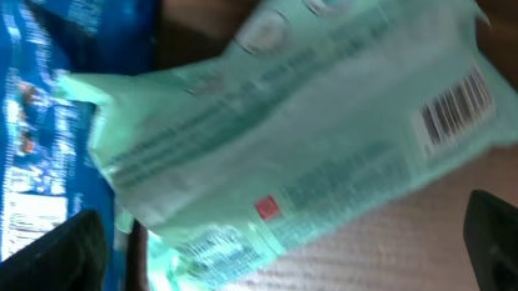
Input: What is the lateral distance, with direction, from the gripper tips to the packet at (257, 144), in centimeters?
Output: left: 0.4
